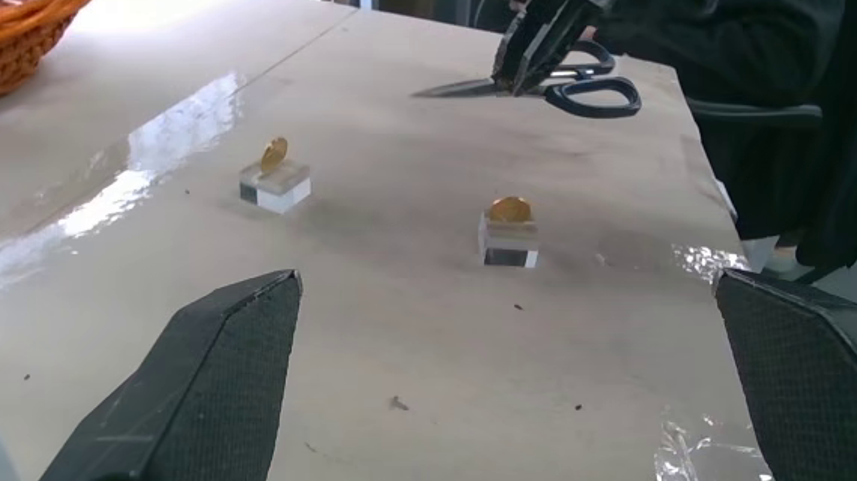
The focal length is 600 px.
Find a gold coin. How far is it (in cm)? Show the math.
Position in the image: (275, 152)
Opposite edges: (262, 172), (285, 138)
Span in pixels = sqrt((285 - 262)^2 + (172 - 138)^2) = 41 px
True span ≈ 2.3 cm
Distance = focal length * true span / span in pixels = 600 * 2.3 / 41 = 33.7 cm
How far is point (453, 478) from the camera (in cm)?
20.6
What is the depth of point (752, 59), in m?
0.806
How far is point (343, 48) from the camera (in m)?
0.583
